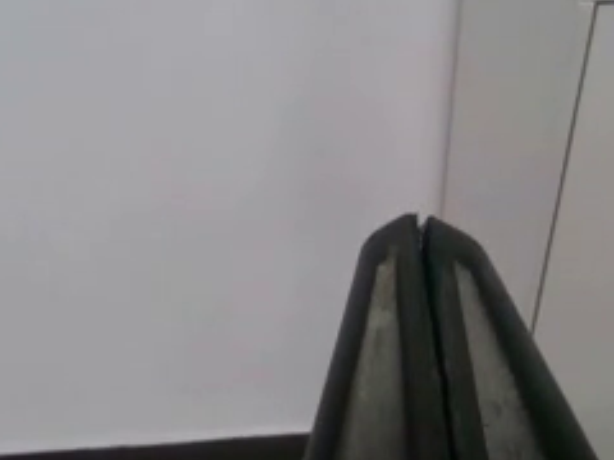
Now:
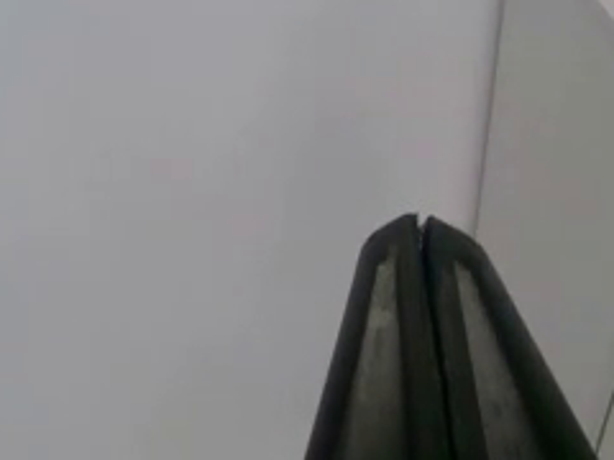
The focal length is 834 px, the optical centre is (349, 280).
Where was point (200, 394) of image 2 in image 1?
[205, 308]
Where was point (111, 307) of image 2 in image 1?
[126, 223]
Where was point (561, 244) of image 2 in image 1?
[509, 137]
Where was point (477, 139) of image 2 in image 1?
[447, 69]
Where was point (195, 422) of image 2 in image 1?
[200, 336]
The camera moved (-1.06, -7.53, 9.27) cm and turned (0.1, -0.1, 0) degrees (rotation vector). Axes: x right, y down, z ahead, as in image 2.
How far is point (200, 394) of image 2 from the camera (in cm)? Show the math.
In image 1: (205, 308)
Lens distortion: small
With the camera's turn undone = (205, 308) rotated by (-0.1, 0.1, 0) degrees = (206, 309)
Shift in y = 309 - 394 = -85 px
Pixels from centre = 309 - 280 = 29 px
Depth = (focal length * move down - pixels from centre * move ahead) / shift = (834 * (-7.53) - 29 * 9.27) / (-85) = (-6280.02 - 268.83) / (-85) = -6548.85 / (-85) = 77.0 cm
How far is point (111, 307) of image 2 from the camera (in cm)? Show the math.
In image 1: (126, 223)
Lens distortion: small
With the camera's turn undone = (126, 223) rotated by (-0.1, 0.1, 0) degrees = (128, 224)
Shift in y = 224 - 307 = -83 px
Pixels from centre = 224 - 280 = -56 px
Depth = (focal length * move down - pixels from centre * move ahead) / shift = (834 * (-7.53) - (-56) * 9.27) / (-83) = (-6280.02 - (-519.12)) / (-83) = -5760.9 / (-83) = 69.4 cm
